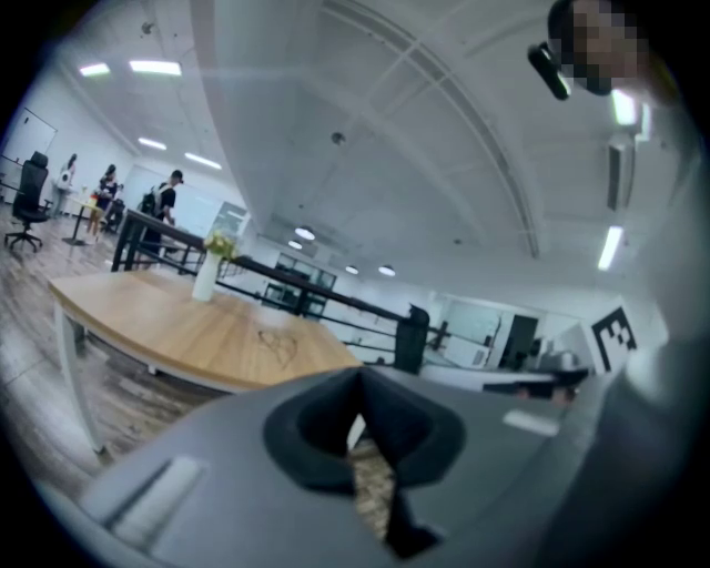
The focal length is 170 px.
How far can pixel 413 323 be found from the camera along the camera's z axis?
124.2 centimetres

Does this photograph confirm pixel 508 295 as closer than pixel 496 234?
No

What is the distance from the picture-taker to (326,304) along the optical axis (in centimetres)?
730.1

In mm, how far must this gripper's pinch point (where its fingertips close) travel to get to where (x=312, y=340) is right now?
755

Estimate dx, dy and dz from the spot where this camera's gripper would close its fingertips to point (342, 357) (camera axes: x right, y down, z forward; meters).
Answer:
(-0.072, 0.282, 0.604)

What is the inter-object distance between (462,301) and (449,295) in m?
0.533

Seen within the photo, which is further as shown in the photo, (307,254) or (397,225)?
(307,254)

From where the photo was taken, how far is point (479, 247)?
13.929 ft

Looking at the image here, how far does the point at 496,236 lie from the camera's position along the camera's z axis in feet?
11.526

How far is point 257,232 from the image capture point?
5.659 m

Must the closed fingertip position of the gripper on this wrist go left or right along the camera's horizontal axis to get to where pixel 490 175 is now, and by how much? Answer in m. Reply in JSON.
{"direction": "right", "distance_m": 2.306}

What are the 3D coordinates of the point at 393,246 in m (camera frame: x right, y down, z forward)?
(1.284, -1.285, 5.659)

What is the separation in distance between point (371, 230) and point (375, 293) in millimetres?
3077

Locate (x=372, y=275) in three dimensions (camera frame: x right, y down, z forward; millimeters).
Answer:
(719, -363, 7537)

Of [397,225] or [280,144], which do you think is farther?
[397,225]

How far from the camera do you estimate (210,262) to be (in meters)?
0.627

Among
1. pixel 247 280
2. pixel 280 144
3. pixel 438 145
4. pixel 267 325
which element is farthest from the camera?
pixel 247 280

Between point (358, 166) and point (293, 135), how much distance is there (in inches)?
54.93

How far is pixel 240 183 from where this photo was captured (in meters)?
2.358

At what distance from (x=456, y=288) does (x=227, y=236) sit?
6584 mm

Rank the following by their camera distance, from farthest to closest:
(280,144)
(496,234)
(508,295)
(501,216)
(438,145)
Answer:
(508,295) → (496,234) → (501,216) → (280,144) → (438,145)

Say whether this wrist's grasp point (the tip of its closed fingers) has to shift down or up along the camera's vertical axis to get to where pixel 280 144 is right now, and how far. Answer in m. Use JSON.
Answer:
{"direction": "up", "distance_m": 2.543}

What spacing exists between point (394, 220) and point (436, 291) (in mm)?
3595

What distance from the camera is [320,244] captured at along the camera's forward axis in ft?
22.728

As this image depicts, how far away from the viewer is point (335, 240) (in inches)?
249.68

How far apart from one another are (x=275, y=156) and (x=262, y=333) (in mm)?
3451

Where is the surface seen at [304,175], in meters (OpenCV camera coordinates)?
(-1.216, -2.537, 3.429)
